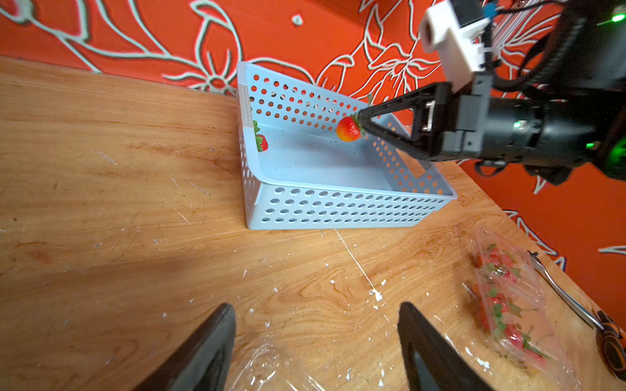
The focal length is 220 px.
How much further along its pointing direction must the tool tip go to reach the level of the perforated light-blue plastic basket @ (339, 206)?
Approximately 14.7 centimetres.
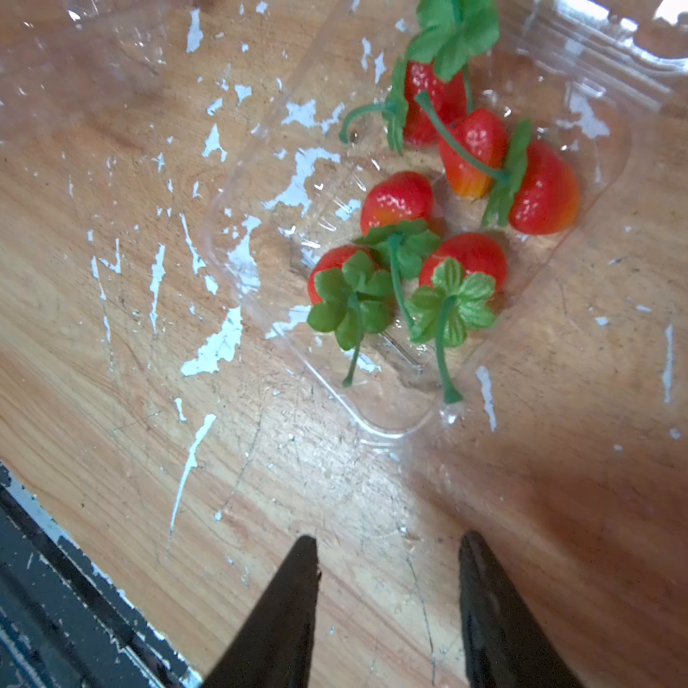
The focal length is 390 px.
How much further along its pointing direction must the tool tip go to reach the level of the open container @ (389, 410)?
Approximately 4.9 centimetres.
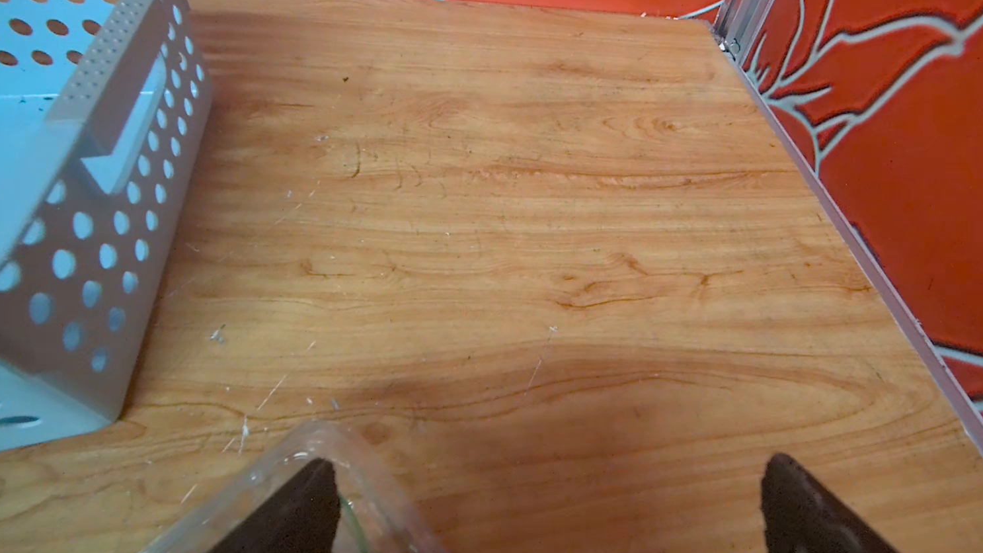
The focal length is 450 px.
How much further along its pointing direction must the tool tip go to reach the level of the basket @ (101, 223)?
Approximately 7.7 centimetres.
